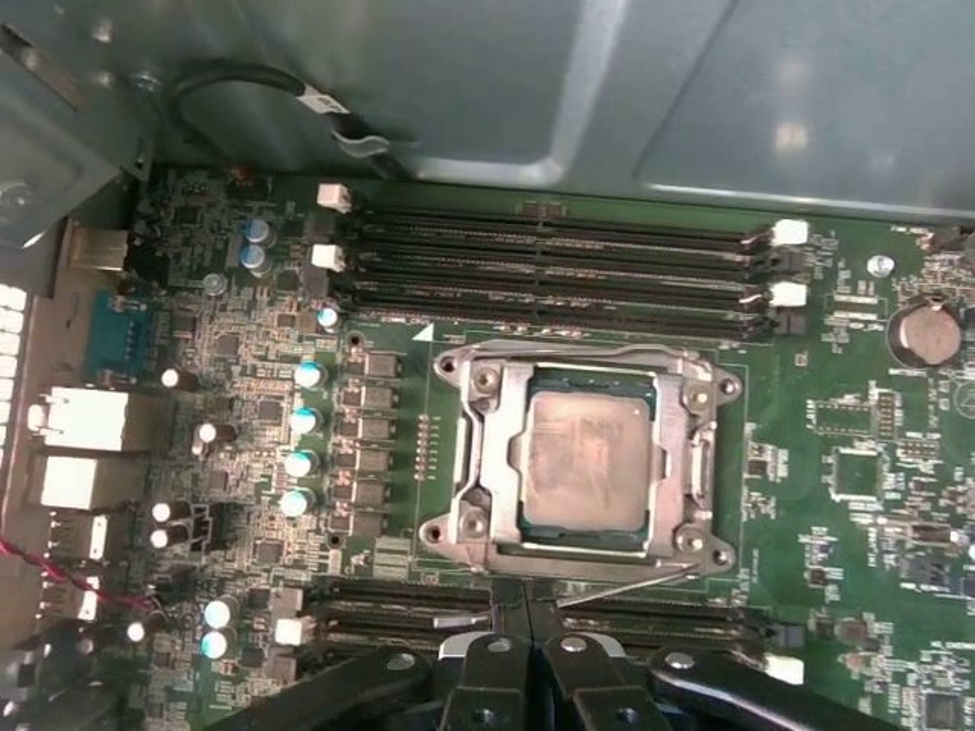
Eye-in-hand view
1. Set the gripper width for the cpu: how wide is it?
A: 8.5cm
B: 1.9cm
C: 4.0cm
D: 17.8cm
C
